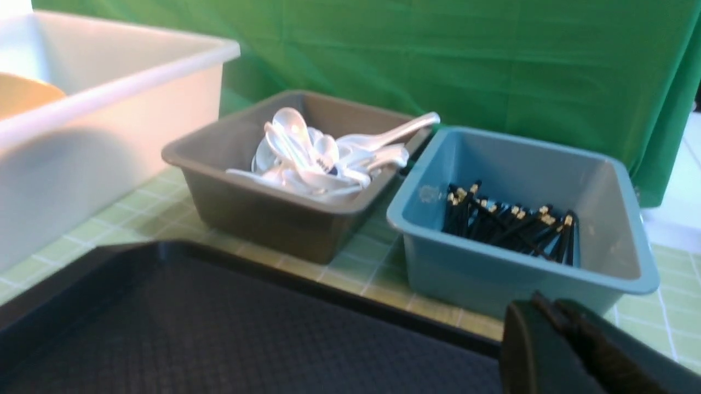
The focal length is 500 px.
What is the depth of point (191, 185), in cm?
48.2
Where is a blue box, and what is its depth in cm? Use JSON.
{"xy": [534, 173], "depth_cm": 55.8}
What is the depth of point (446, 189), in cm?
55.5
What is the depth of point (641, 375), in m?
0.086
